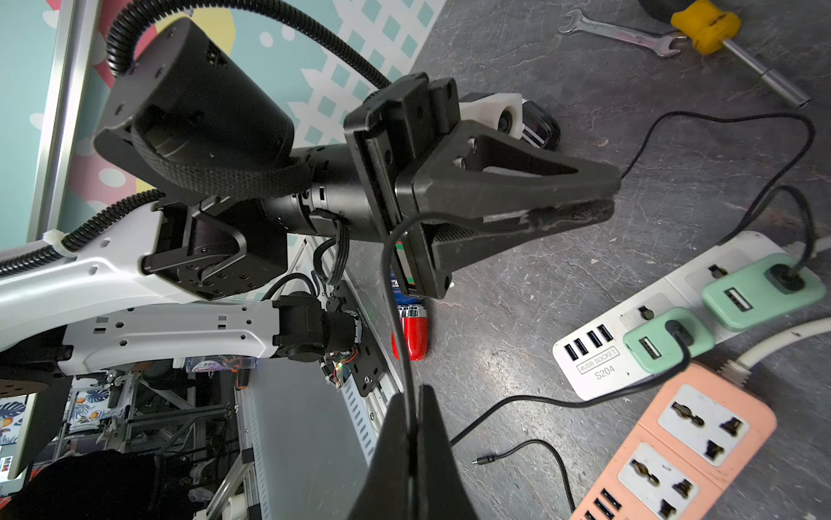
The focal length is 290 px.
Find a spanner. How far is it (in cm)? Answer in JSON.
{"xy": [656, 42], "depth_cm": 27.4}
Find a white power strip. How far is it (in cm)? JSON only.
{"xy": [595, 360], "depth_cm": 23.9}
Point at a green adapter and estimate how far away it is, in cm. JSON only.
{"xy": [650, 342], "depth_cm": 18.4}
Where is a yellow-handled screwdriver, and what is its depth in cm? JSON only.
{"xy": [711, 26], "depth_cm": 23.3}
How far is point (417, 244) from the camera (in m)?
0.136
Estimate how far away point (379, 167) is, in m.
0.122
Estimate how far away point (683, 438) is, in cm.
19.7
